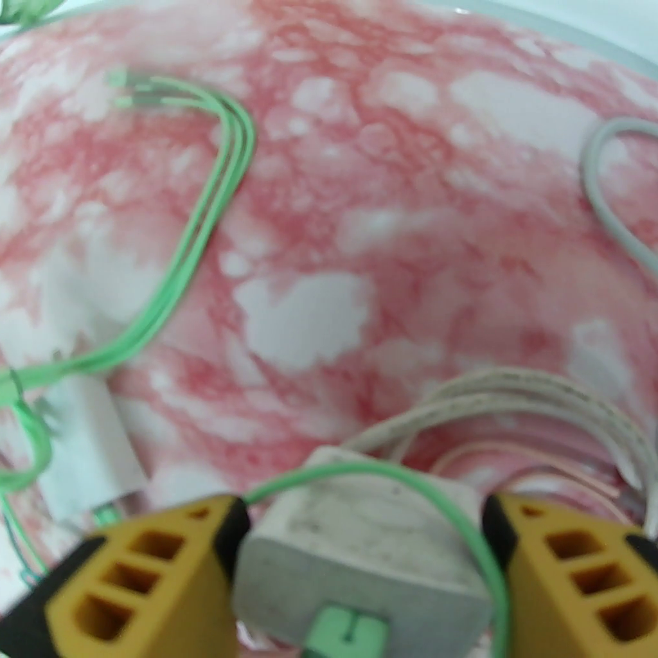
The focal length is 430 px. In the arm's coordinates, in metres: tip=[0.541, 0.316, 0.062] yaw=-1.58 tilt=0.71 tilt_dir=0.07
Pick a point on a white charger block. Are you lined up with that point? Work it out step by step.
White charger block: pixel (359, 546)
Going straight down, the gripper lands at: (376, 525)
Error right in the image ~ -0.002 m
Error up in the image ~ -0.001 m
Image right, in the arm's axes = (cos(yaw), sin(yaw)) = (cos(-1.58), sin(-1.58)) = (-0.009, -1.000)
Image up, in the arm's axes = (-sin(yaw), cos(yaw)) = (1.000, -0.009)
Move = error right * image right + error up * image up = -0.002 * (-0.009, -1.000) + (-0.001) * (1.000, -0.009) = (-0.001, 0.002) m
Target = tip + move = (0.541, 0.316) + (-0.001, 0.002) = (0.540, 0.318) m
Length of the move = sqrt((-0.001)**2 + 0.002**2) = 0.002 m
Lined up (within 0.02 m)? 0.002 < 0.02, so yes
